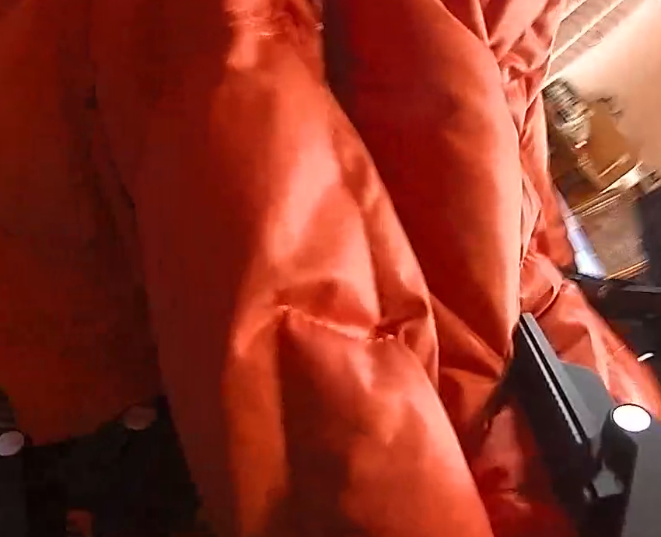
Need to know if the point at column 600, row 14 is further from the camera than the point at column 278, row 389. (yes/no)
yes
Depth estimate for the point at column 582, row 77, please. Reply in plain English.
Approximately 2.1 meters.
What's the range from the camera to the point at column 611, row 159? Reply in plain English.
Roughly 2.2 meters.
